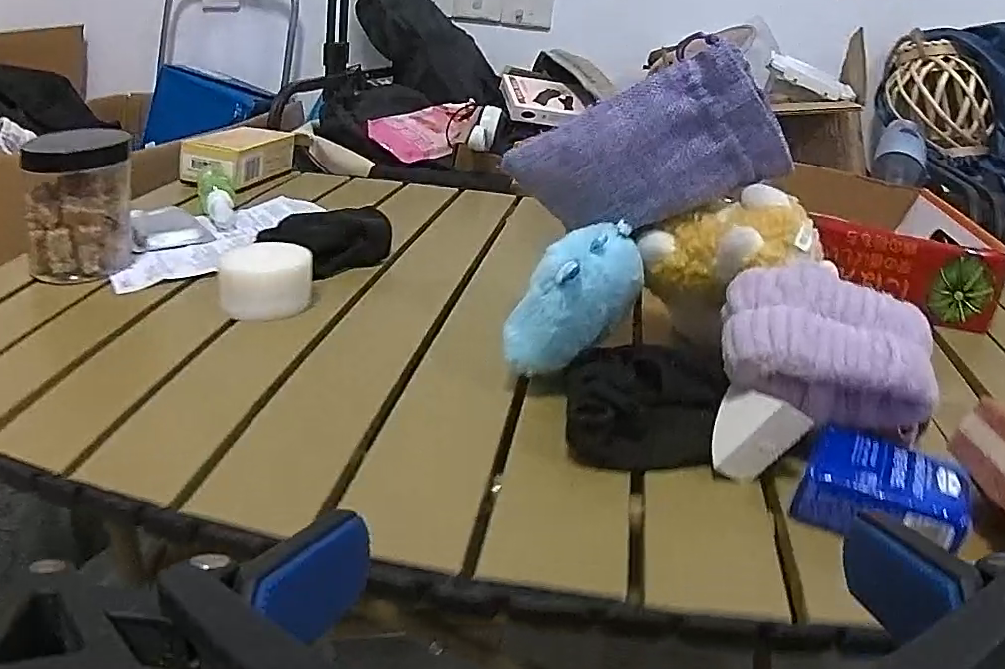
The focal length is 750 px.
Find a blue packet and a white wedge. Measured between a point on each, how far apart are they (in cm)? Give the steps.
Blue packet: at (884, 480), depth ≈ 29.2 cm
White wedge: at (754, 435), depth ≈ 31.9 cm
Difference in the image plane ≈ 5.4 cm
Depth difference = 31.9 − 29.2 = 2.7 cm
Straight-line distance = √(difference in the image plane² + depth difference²) = √(5.4² + 2.7²) = 6.0 cm
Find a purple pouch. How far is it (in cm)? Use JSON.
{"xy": [655, 146], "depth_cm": 36.1}
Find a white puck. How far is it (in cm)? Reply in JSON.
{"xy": [265, 283], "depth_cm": 40.4}
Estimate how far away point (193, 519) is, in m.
0.247
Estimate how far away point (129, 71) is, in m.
1.218
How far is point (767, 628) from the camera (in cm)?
24.5
